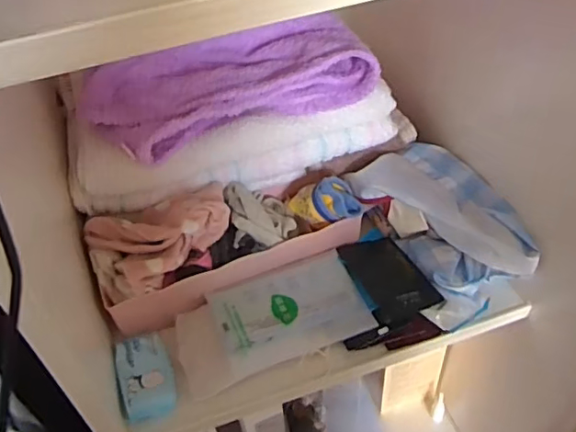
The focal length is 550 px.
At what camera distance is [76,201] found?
530 millimetres

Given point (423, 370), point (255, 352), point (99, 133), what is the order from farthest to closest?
point (423, 370) → point (99, 133) → point (255, 352)

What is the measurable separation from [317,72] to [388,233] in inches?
7.59

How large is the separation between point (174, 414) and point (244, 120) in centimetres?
28.4

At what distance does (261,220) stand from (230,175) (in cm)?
6.0

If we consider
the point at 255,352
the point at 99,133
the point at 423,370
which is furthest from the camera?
the point at 423,370

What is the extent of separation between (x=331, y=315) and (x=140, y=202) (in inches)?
8.60

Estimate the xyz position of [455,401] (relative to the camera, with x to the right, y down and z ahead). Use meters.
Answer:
(0.252, 0.279, 0.840)

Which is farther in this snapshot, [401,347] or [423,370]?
[423,370]

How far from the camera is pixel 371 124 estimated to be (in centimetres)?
58.5

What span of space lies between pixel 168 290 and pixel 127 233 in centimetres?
6.7

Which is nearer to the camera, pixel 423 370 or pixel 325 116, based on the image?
pixel 325 116

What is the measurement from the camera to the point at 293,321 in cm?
51.9

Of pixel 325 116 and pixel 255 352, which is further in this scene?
pixel 325 116

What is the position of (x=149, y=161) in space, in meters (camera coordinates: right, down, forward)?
(-0.130, -0.051, 0.511)

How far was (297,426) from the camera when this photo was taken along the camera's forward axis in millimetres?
780

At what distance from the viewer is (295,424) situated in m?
0.782

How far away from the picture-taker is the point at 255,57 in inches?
23.64

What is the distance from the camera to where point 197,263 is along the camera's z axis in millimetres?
529

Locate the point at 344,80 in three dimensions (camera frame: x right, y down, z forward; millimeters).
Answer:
(58, -138, 562)

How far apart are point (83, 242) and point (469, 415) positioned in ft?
1.982

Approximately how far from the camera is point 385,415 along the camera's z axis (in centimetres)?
83.5

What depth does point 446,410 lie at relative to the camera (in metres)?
0.843
